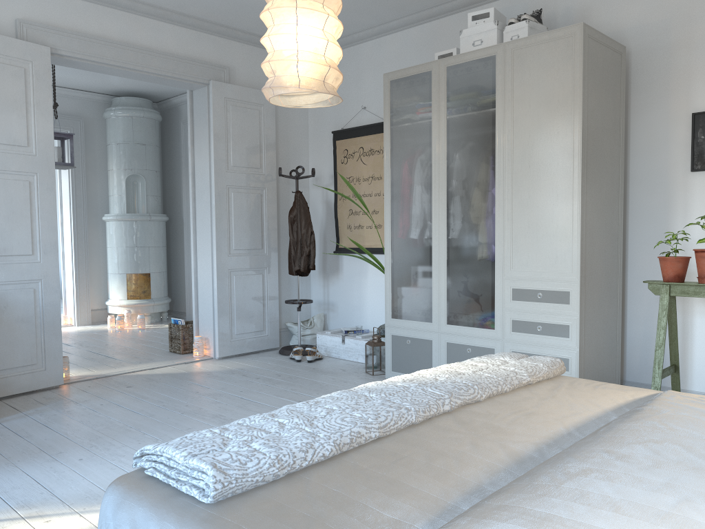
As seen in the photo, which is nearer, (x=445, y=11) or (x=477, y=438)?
(x=477, y=438)

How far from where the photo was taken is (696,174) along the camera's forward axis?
3611mm

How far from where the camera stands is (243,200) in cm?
533

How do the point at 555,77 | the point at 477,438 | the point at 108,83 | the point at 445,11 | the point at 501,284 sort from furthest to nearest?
the point at 108,83
the point at 445,11
the point at 501,284
the point at 555,77
the point at 477,438

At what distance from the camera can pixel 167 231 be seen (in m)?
8.12

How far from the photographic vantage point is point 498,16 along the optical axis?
3.94 meters

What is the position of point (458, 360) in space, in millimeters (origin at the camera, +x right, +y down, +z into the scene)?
(692, 551, 3969)

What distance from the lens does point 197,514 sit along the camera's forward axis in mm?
1114

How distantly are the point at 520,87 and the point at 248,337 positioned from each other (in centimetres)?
313

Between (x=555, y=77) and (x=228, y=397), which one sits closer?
(x=555, y=77)

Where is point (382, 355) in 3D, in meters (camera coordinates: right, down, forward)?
(0.23, 0.60, 4.59)

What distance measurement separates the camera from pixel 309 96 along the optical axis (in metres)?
2.66

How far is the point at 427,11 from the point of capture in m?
4.79

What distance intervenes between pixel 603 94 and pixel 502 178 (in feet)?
2.40

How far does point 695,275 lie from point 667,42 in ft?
4.65

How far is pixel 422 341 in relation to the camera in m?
4.17

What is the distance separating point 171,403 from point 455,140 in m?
4.63

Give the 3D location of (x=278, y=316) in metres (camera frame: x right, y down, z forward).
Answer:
(-0.69, 0.38, 5.66)

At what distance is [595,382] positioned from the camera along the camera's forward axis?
2.05 metres

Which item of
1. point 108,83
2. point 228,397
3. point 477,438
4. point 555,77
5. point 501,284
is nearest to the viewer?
point 477,438

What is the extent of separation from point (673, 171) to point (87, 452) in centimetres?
364

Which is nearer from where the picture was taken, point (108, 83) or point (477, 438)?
point (477, 438)

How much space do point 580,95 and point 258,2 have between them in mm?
2589
